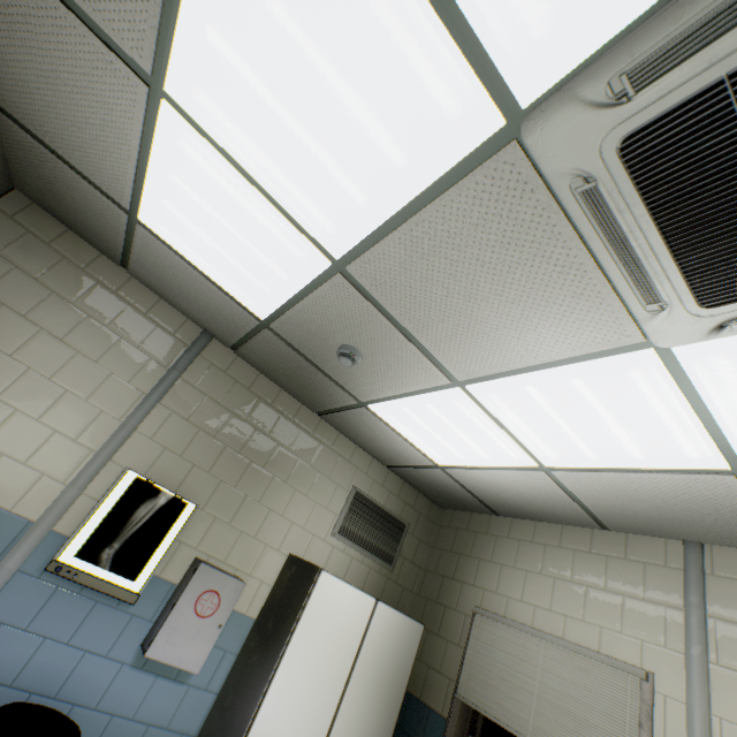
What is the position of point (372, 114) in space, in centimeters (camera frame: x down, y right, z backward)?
(-84, 1, -122)

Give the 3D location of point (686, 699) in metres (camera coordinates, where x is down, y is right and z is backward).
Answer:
(1.90, 1.83, -2.11)

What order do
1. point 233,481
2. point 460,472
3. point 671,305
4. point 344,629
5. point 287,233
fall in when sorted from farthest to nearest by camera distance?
point 460,472 → point 233,481 → point 344,629 → point 287,233 → point 671,305

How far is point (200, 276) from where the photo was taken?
249cm

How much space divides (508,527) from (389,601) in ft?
4.61

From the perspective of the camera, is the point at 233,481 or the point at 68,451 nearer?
the point at 68,451

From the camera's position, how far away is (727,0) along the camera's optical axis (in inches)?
28.5

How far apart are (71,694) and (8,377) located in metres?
2.02

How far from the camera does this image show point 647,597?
8.39 ft

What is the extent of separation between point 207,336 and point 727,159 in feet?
10.4

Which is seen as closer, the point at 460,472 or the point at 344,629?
the point at 344,629

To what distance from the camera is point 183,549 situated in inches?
109

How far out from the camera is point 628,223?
1.09 meters

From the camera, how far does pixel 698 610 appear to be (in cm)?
230

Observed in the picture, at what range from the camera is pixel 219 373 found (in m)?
3.17

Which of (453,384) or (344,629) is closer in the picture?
(453,384)

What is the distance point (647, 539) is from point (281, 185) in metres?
3.43

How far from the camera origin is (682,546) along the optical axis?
102 inches

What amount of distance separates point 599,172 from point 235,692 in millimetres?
3560

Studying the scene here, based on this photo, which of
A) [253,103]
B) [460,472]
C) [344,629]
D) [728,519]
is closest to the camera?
[253,103]

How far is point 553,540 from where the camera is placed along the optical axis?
3.25m

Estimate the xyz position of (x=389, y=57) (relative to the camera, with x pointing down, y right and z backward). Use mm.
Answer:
(-908, 62, -1074)

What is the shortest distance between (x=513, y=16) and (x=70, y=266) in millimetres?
3099
